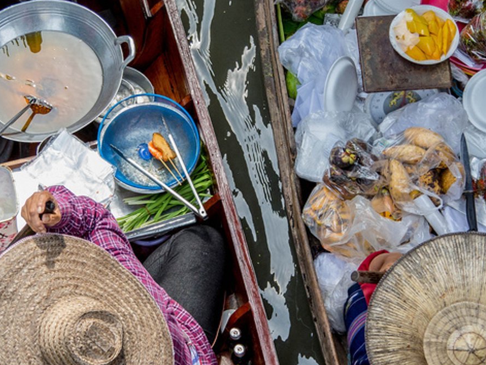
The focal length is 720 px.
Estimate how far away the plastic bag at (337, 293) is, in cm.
340.4
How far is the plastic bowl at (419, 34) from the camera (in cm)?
338.5
